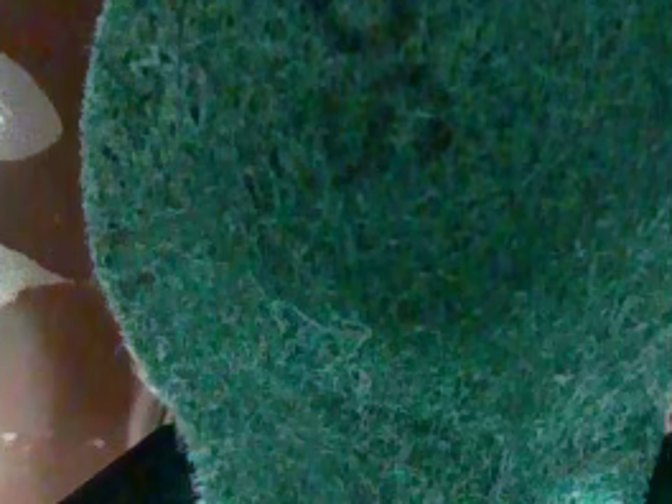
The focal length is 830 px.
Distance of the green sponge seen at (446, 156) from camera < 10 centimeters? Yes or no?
yes
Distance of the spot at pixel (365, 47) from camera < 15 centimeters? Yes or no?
yes
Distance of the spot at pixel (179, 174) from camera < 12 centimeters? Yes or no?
yes
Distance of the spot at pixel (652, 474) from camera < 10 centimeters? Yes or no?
yes
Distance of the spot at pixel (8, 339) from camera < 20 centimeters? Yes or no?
yes
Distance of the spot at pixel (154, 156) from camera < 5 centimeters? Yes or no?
no
